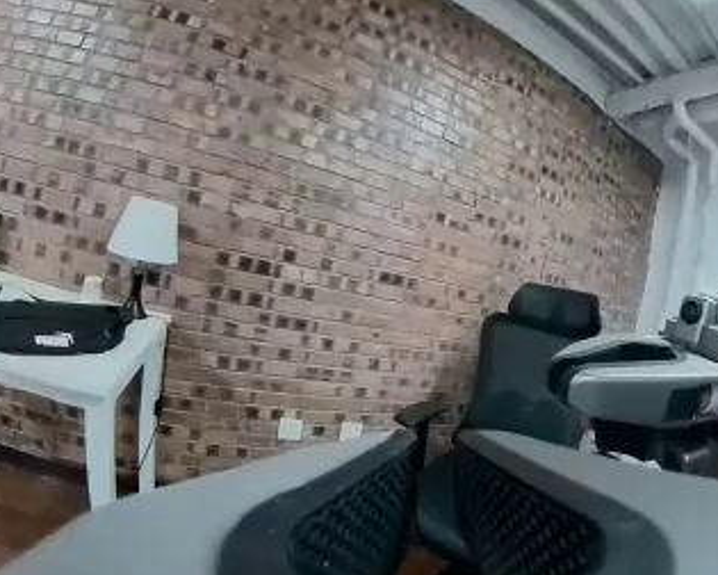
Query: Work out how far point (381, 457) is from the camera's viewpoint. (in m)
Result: 0.089 m.
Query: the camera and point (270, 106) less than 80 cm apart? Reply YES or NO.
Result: NO.
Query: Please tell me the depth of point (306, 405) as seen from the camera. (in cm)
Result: 134.5 cm.
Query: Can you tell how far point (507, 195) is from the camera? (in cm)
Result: 147.5 cm.
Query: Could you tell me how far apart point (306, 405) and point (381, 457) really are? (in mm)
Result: 1341 mm.
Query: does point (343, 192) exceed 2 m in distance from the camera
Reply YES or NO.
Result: NO.
